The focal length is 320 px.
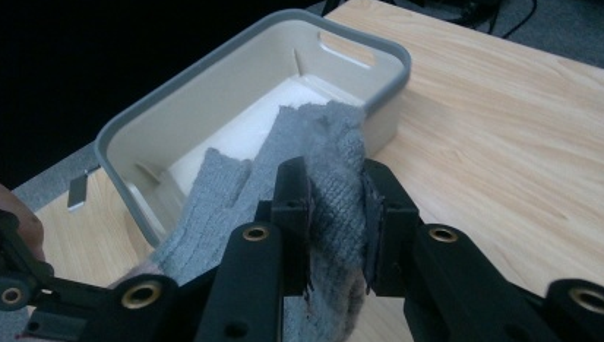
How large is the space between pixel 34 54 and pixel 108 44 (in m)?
0.21

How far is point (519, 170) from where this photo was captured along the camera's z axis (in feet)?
0.95

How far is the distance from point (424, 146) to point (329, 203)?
0.27m

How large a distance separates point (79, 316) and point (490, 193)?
30.2 cm

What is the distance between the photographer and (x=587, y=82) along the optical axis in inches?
13.09

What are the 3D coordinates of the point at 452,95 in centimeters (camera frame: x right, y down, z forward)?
(17.0, -8.5, 35.9)

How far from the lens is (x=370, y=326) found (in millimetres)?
240

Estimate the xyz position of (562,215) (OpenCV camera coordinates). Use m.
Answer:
(0.213, 0.037, 0.260)

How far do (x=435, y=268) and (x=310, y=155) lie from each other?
5.5cm

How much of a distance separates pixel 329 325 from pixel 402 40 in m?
0.43

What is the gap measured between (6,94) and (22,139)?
16.5 centimetres

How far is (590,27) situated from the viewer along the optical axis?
124.2cm

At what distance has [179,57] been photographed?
1.25 meters

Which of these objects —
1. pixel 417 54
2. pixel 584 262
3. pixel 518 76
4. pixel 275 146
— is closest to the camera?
pixel 275 146

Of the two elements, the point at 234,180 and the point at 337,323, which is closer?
the point at 337,323

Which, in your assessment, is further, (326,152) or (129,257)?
(129,257)

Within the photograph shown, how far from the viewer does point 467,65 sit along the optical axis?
1.257ft

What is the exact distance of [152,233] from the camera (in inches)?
8.95

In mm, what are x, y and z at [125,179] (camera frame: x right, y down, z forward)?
(-172, 8, 306)

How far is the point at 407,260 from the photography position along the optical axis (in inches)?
3.02

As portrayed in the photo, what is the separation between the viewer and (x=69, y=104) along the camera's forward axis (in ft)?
3.56

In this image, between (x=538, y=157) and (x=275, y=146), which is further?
(x=538, y=157)

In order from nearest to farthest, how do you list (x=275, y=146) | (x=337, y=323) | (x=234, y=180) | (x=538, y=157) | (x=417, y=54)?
(x=337, y=323), (x=275, y=146), (x=234, y=180), (x=538, y=157), (x=417, y=54)
